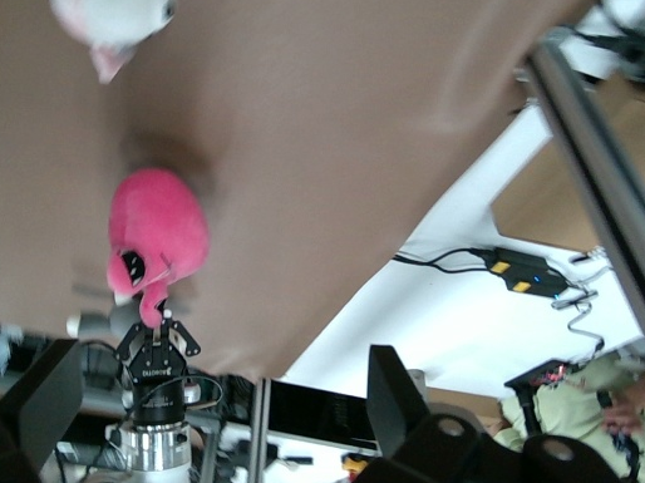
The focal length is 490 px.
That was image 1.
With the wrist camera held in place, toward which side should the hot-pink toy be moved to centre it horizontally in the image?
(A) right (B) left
A
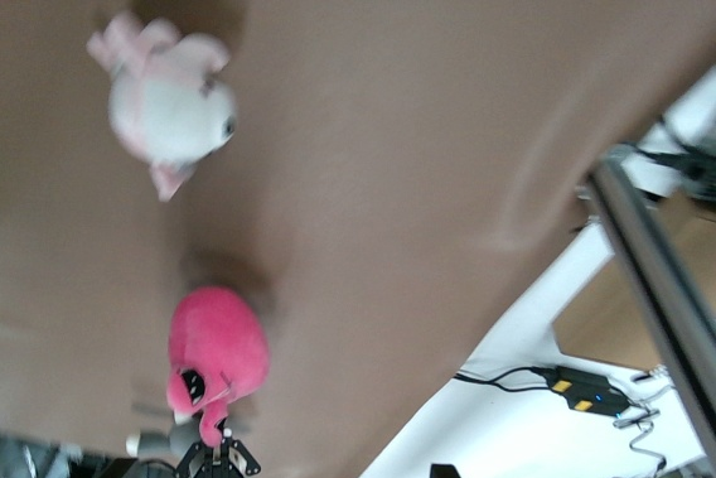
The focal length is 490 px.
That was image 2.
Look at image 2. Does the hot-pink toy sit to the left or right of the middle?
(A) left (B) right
A
